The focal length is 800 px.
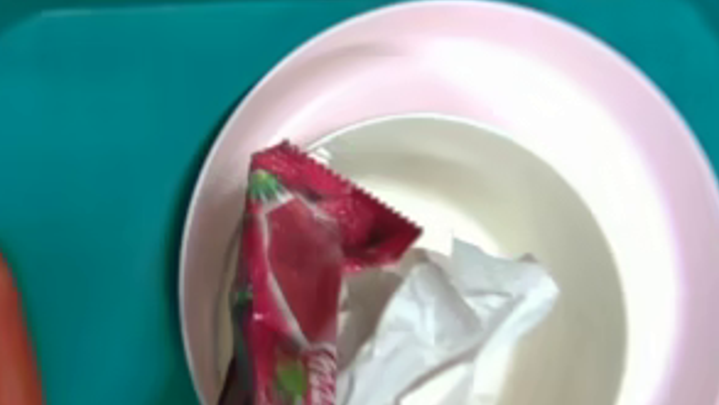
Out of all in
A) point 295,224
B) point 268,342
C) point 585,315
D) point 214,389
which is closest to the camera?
point 268,342

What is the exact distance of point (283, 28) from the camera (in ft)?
0.898

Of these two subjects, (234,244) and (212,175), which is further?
(212,175)

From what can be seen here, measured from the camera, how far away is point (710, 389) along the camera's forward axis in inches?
11.08

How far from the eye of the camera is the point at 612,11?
31.3 centimetres

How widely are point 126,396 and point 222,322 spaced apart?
0.042 metres

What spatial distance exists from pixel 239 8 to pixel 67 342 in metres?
0.124

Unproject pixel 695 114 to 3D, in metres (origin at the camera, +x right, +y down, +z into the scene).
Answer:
(0.118, -0.031, 0.317)

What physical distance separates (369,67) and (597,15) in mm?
94

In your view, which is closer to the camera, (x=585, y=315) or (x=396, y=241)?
(x=396, y=241)

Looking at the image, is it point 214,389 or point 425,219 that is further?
point 425,219

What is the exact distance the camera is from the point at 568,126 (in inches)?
11.32

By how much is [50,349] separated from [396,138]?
0.405 feet

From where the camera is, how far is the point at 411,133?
23.7 centimetres

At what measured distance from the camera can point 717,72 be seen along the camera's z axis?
322 millimetres

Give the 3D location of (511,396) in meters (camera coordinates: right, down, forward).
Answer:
(0.047, 0.062, 0.264)

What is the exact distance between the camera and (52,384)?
234 mm

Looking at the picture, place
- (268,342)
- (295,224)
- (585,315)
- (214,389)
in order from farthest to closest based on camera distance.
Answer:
(585,315)
(214,389)
(295,224)
(268,342)

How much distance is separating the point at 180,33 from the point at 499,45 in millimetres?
104

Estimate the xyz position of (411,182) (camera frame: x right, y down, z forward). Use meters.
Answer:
(0.015, -0.006, 0.260)

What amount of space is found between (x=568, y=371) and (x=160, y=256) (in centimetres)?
13.0

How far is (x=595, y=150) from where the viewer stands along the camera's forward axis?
291 mm

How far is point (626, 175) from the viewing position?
0.293 m
